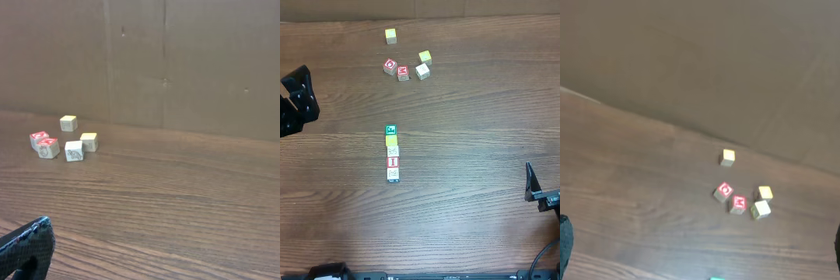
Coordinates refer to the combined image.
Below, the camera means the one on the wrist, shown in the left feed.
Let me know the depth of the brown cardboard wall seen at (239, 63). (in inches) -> about 20.8 in
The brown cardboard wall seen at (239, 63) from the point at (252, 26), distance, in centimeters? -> about 7.8 cm
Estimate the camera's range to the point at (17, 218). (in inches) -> about 14.9 in
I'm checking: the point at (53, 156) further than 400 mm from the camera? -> yes
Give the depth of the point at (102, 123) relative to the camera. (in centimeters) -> about 69.7 cm
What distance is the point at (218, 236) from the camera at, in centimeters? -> about 32.2 cm
